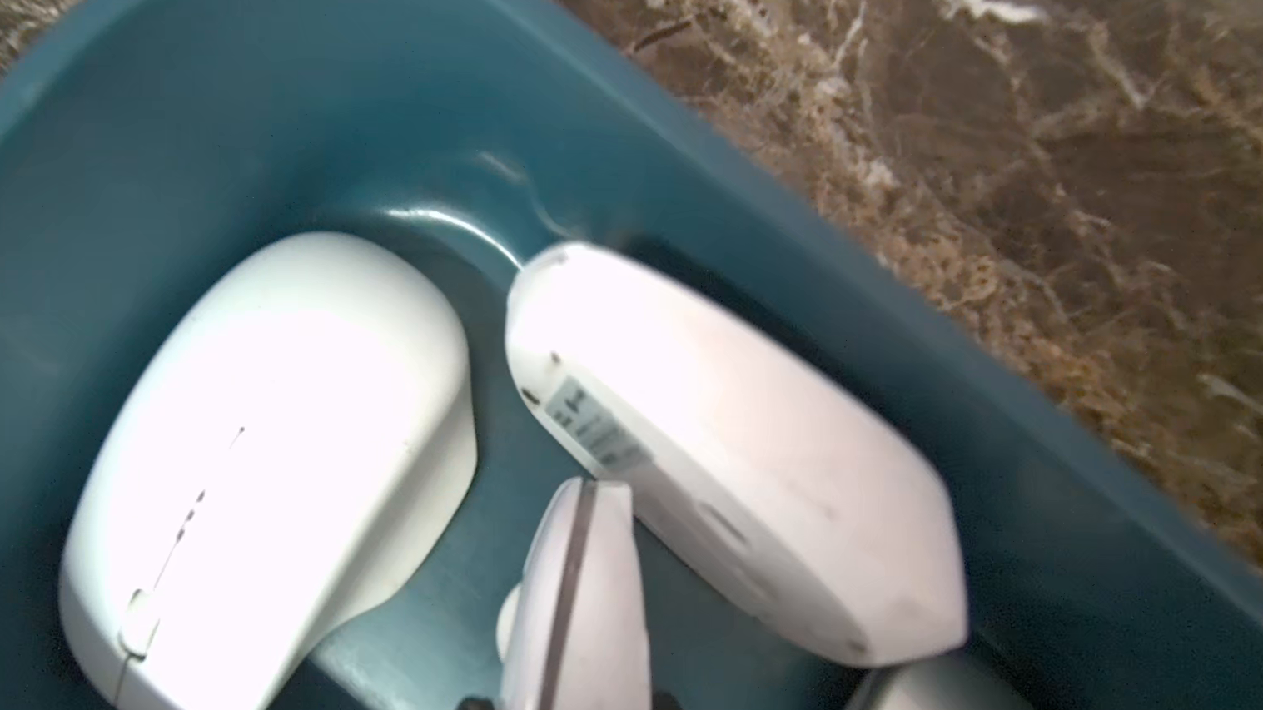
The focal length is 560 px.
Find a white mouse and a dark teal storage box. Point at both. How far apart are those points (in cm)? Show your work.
White mouse: pixel (284, 466), depth ≈ 10.7 cm
Dark teal storage box: pixel (306, 74), depth ≈ 10.0 cm
Gap in the image plane ≈ 6.6 cm
Depth gap = 10.7 − 10.0 = 0.7 cm
Straight-line distance = √(gap in the image plane² + depth gap²) = √(6.6² + 0.7²) = 6.6 cm
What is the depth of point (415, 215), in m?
0.141
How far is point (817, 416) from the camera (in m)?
0.085
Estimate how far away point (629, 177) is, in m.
0.092
